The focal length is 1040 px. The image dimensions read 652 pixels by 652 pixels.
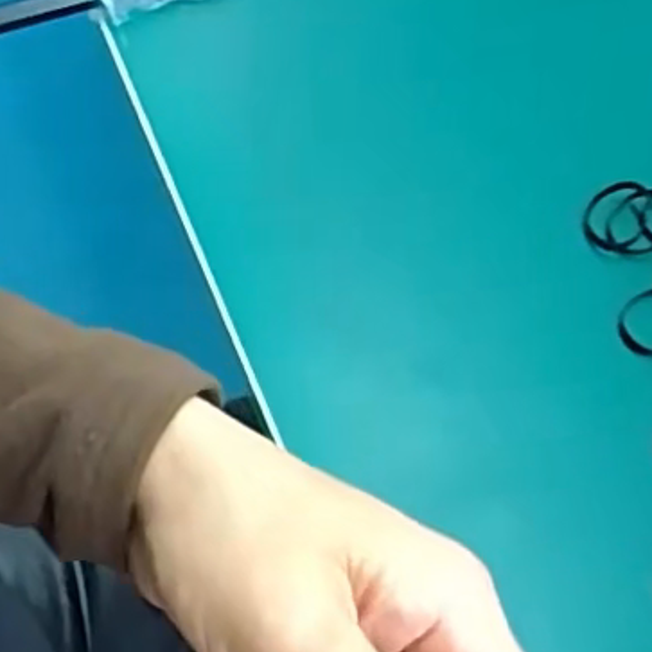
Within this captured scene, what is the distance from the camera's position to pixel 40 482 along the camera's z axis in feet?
0.828

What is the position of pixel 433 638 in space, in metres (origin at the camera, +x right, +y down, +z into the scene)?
(0.024, 0.069, 0.227)

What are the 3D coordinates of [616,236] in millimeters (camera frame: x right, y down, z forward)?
(108, -33, 393)

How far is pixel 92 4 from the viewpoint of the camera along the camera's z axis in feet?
1.369

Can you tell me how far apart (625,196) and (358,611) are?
9.22 inches

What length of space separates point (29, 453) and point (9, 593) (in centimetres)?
20.3

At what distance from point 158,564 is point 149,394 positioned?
0.043 meters

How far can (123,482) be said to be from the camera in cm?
24.3

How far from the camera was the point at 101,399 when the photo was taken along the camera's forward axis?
9.77 inches

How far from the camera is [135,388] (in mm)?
251

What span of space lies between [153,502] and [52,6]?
252 mm

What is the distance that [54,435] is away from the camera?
247 mm

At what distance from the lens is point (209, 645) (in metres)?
0.221

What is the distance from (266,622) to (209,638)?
0.016 metres

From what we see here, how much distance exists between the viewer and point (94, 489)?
0.806 ft

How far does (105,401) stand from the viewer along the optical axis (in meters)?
0.248

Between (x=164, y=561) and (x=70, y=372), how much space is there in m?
0.055

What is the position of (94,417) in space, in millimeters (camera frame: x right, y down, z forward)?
(-56, 22, 246)
